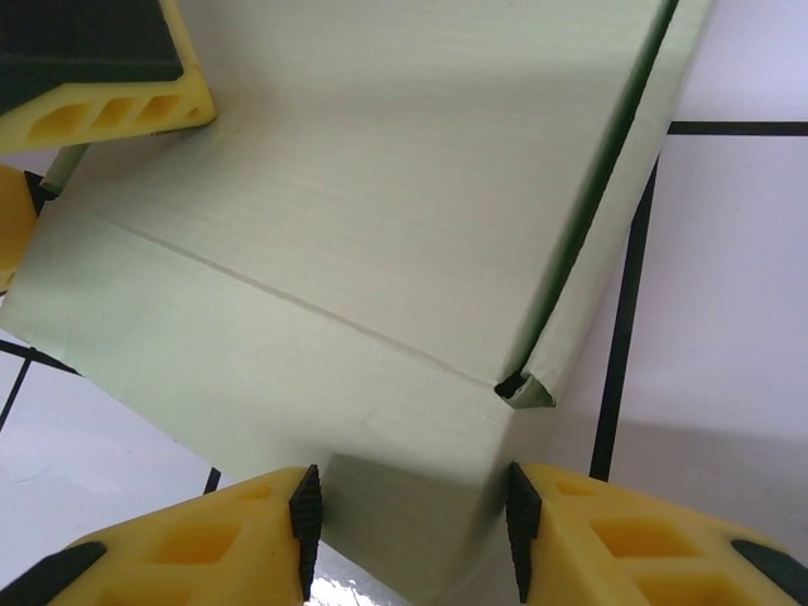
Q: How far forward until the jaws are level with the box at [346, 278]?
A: 1.0 in.
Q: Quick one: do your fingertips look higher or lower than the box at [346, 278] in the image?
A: Lower.
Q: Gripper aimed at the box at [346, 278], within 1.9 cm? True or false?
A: False.
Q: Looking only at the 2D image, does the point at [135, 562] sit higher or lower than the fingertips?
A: Lower.
